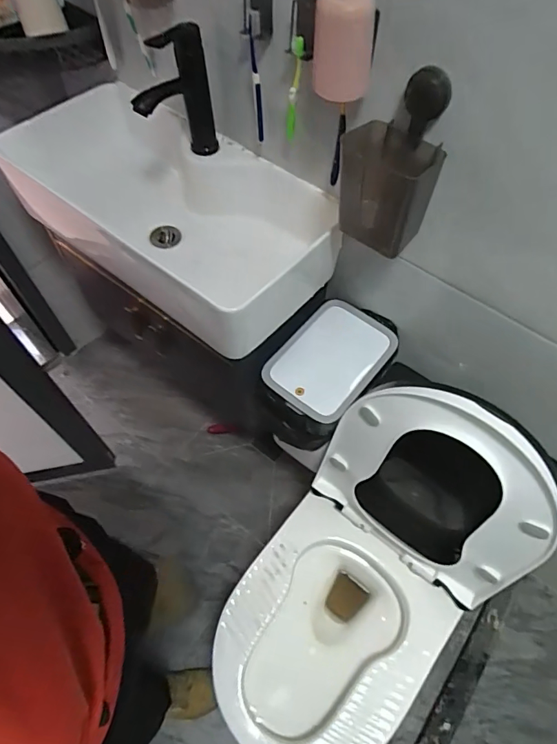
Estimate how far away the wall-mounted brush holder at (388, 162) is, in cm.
62.0
